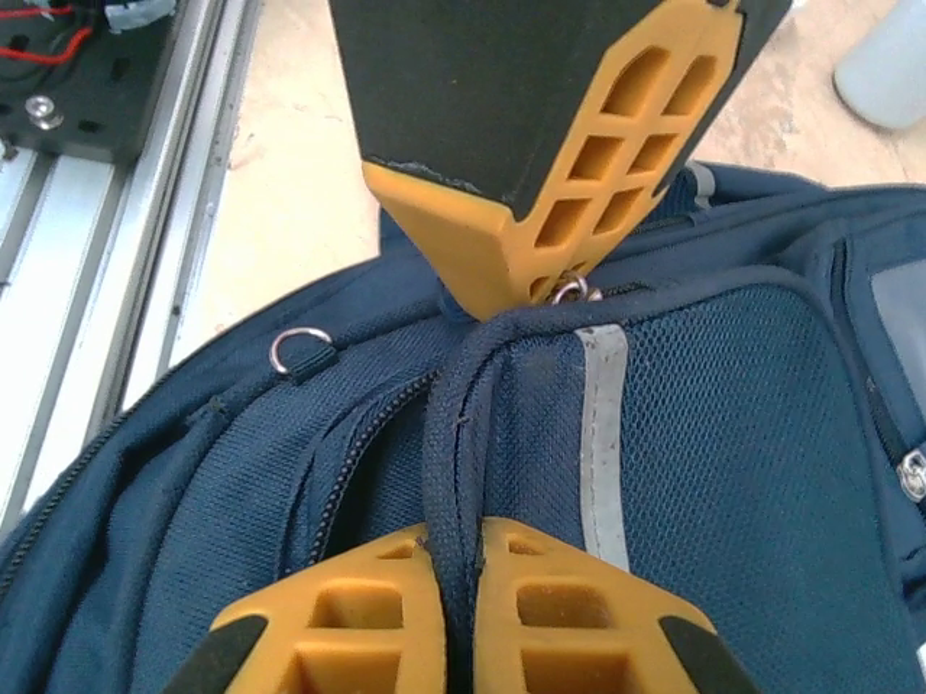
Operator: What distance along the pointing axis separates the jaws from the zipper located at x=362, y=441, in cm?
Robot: 2.0 cm.
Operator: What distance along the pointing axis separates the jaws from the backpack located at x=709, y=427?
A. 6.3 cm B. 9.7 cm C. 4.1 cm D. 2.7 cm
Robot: D
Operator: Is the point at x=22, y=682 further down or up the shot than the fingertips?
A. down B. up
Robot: A
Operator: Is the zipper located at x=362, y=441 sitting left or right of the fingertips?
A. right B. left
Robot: B
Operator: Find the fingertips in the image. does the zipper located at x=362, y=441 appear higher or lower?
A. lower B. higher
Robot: B
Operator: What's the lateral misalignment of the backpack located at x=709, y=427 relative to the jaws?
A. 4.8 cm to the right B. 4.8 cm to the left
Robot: A
